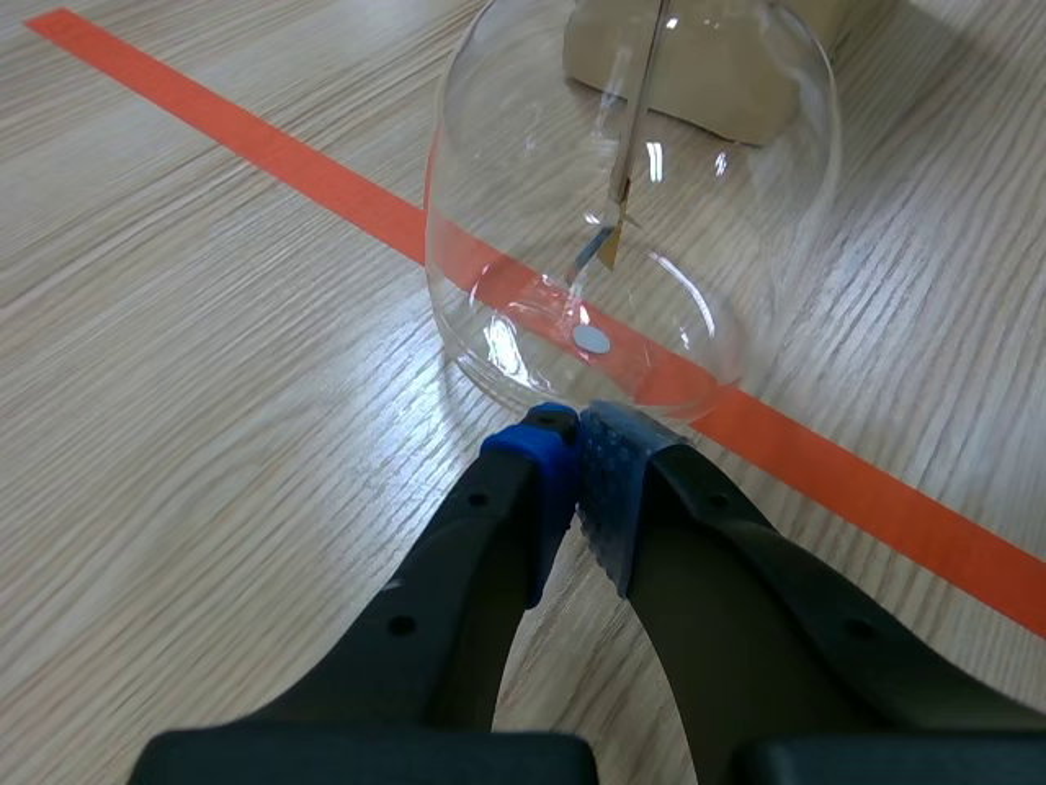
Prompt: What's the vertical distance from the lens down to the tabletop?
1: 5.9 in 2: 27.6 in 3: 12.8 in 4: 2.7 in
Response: 1

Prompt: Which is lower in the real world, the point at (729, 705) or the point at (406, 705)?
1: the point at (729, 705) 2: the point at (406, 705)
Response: 1

